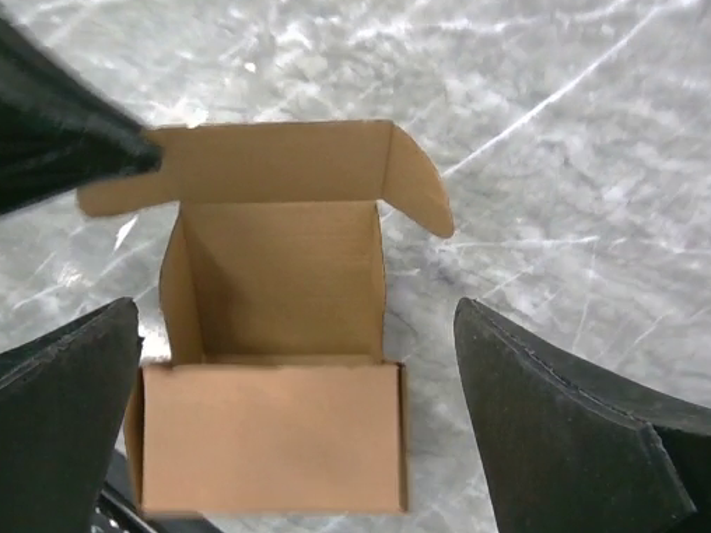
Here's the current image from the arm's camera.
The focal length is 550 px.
right shift needed to reach the brown box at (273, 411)?
no

